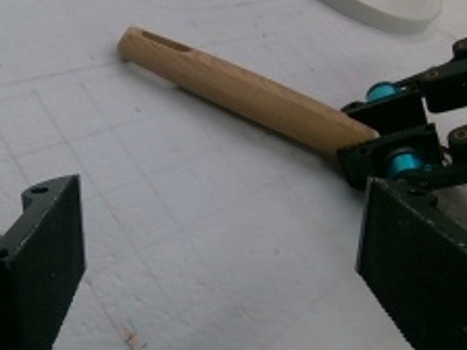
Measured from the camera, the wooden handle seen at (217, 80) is 19.5 centimeters away.
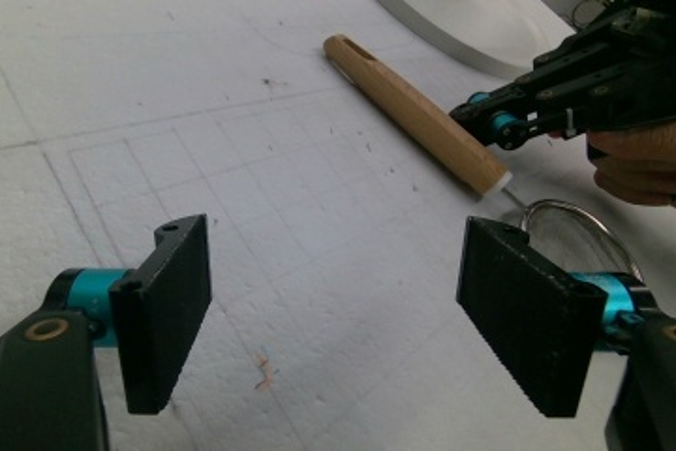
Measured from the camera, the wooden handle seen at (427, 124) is 21.0 centimeters away.
